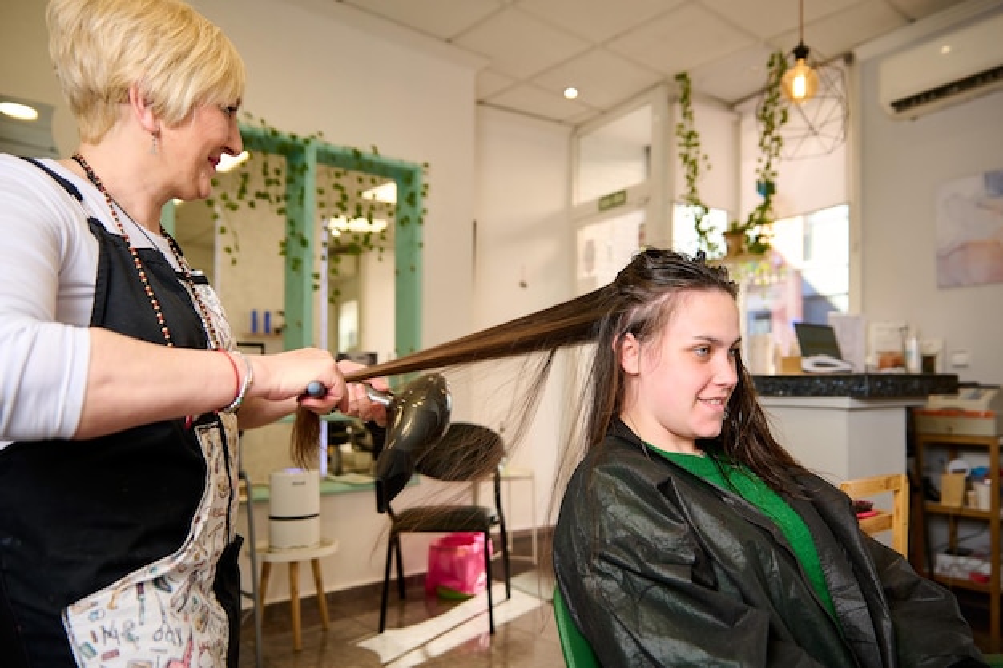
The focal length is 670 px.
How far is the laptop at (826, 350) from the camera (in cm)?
314.0
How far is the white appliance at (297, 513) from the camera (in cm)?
311.3
